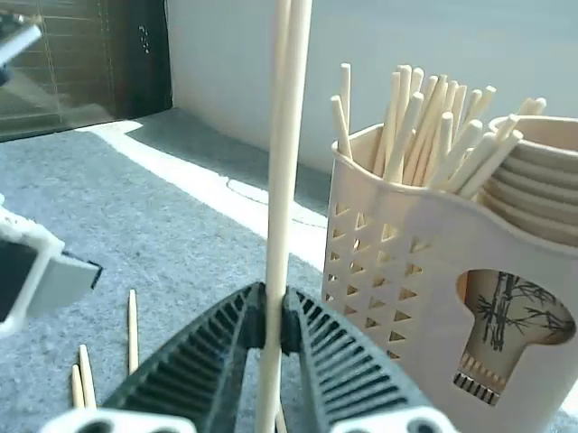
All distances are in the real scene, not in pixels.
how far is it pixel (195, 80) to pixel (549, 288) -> 0.654 m
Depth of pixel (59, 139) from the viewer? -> 0.611 m
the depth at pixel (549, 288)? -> 0.165 m
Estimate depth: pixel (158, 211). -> 0.452 m
